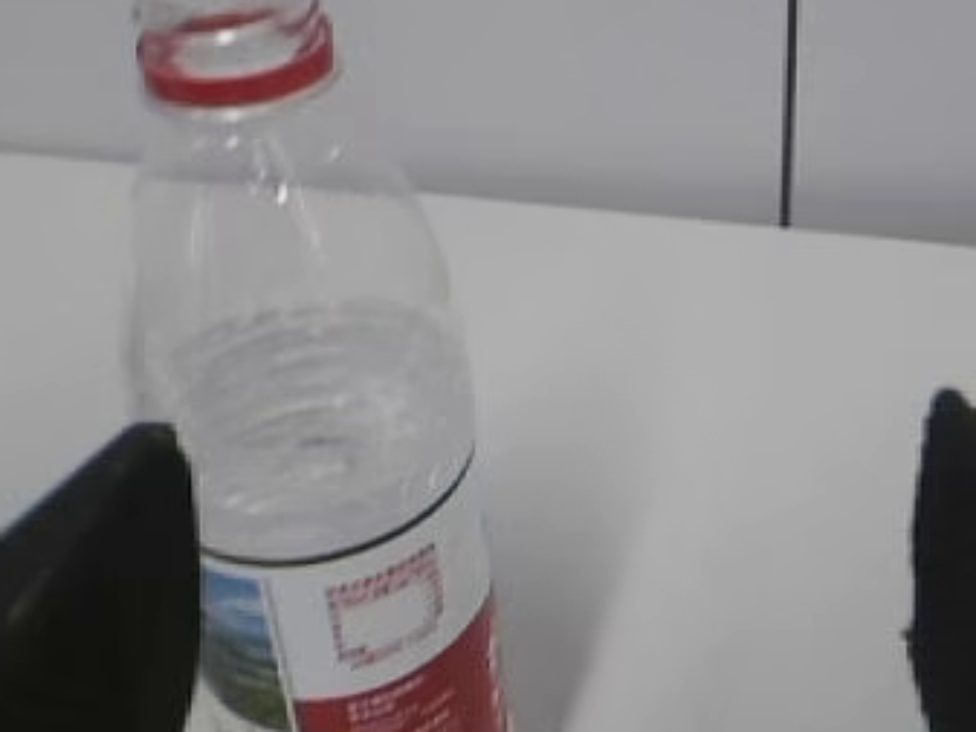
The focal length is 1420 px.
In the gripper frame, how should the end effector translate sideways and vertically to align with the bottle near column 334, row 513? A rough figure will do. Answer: left 0.04 m / down 0.08 m
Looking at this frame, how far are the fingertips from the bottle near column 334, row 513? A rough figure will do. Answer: around 0.14 m
